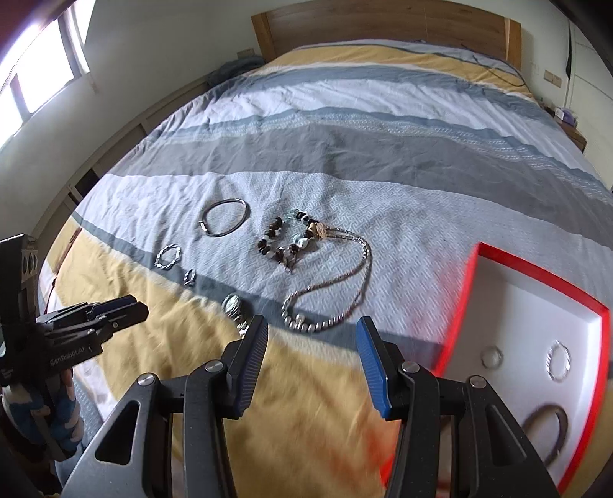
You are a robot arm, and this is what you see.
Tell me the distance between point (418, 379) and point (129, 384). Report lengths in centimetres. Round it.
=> 28 centimetres.
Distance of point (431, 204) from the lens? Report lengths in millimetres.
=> 242 millimetres.
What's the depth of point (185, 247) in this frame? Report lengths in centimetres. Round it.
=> 28 centimetres.
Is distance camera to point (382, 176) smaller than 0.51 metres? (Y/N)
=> Y.
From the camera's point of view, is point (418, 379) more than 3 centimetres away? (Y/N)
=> Y.
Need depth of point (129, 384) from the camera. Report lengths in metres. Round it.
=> 0.18 metres.
